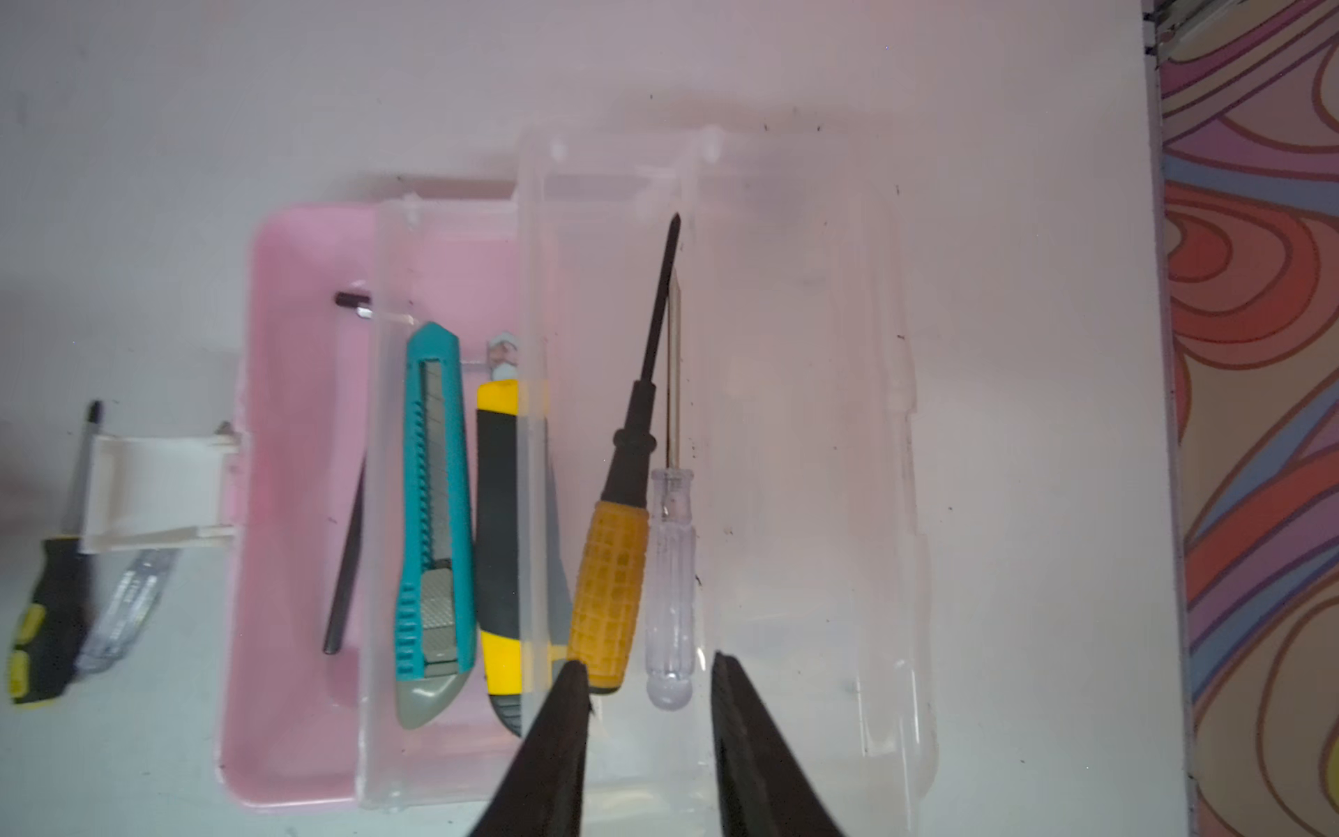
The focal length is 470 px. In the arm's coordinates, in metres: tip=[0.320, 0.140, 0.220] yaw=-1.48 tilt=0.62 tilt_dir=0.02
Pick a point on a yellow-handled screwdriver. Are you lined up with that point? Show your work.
Yellow-handled screwdriver: pixel (611, 570)
Where the gripper would land, going straight down: (629, 612)
Error right in the image ≈ -0.006 m
Error up in the image ≈ 0.013 m
Image right, in the arm's axes = (cos(yaw), sin(yaw)) = (cos(-1.48), sin(-1.48)) = (0.091, -0.996)
Image up, in the arm's axes = (-sin(yaw), cos(yaw)) = (0.996, 0.091)
Move = error right × image right + error up × image up = -0.006 × (0.091, -0.996) + 0.013 × (0.996, 0.091) = (0.012, 0.007) m
New position = tip + move = (0.320, 0.140) + (0.012, 0.007) = (0.332, 0.147) m
Length of the move = √(0.012² + 0.007²) = 0.014 m
Lined up (within 0.02 m)? 0.014 < 0.02, so yes
